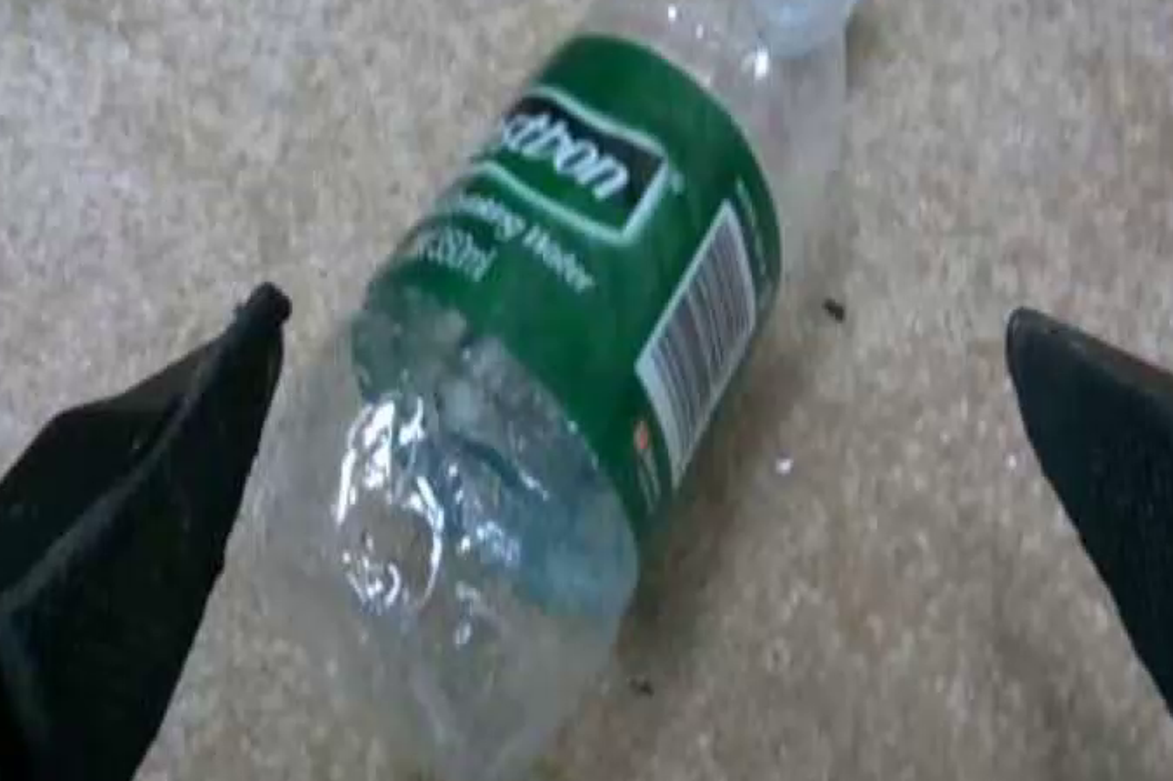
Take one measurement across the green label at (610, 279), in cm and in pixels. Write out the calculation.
Real size: about 5.4 cm
Endpoints: (533, 375), (735, 125)
Size in the image = sqrt((735 - 533)^2 + (375 - 125)^2) = 321 px
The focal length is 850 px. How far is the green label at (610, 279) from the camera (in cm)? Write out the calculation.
Depth = focal length * real size / size in the image = 850 * 5.4 / 321 = 14.3 cm
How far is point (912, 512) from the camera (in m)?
0.172
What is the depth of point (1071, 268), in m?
0.195
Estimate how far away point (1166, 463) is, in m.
0.090
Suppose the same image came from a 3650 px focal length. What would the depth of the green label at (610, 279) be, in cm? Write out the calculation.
Depth = focal length * real size / size in the image = 3650 * 5.4 / 321 = 61.4 cm
